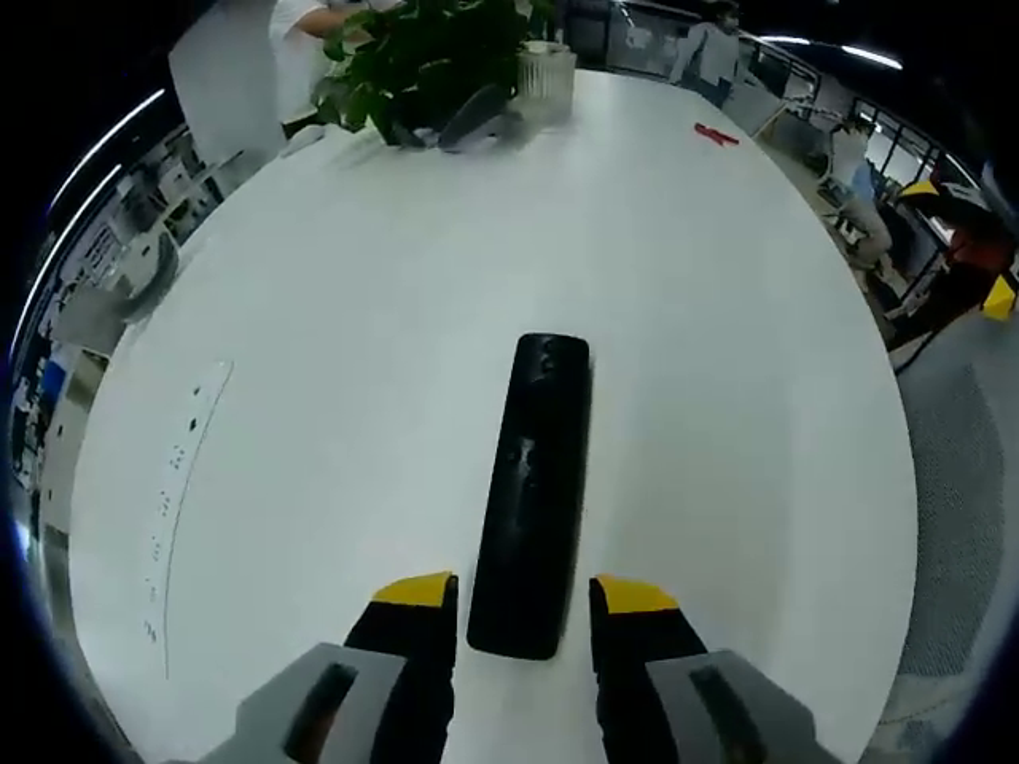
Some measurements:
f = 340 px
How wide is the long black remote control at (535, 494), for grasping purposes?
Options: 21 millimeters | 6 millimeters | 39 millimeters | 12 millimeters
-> 39 millimeters
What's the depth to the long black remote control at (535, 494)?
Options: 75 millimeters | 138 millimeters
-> 138 millimeters
